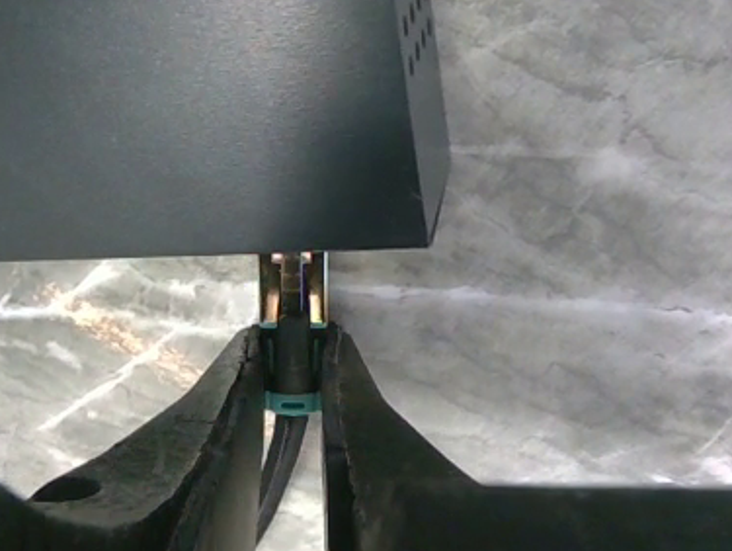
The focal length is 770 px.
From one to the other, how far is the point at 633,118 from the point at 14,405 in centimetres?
15.4

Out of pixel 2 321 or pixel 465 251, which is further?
pixel 2 321

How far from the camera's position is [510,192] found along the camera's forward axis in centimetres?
12.4

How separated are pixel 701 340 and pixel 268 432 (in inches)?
3.38

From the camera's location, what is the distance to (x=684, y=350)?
0.443 feet

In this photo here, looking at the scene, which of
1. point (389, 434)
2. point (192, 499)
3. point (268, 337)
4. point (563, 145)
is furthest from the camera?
point (268, 337)

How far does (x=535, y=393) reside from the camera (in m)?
0.15

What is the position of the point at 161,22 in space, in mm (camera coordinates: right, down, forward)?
(-26, -32, 95)

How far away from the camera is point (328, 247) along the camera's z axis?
0.11 meters

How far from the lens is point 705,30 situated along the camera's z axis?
0.339 feet

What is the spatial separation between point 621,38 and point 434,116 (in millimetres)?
27

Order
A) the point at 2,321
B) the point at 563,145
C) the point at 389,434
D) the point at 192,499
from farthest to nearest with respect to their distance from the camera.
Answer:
1. the point at 2,321
2. the point at 563,145
3. the point at 389,434
4. the point at 192,499

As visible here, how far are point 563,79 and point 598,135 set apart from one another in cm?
1.0

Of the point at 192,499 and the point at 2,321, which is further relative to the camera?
the point at 2,321

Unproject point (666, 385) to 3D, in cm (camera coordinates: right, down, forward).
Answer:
(5.3, 2.0, 14.1)

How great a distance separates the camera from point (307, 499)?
18.2 centimetres

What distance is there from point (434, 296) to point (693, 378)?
47mm

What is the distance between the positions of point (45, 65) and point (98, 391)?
95mm

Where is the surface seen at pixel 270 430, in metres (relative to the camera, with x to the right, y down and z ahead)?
(-0.020, 0.033, 0.163)

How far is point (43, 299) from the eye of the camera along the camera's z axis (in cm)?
16.0

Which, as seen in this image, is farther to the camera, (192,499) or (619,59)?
(619,59)

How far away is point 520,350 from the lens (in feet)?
0.47

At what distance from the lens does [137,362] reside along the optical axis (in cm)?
16.6
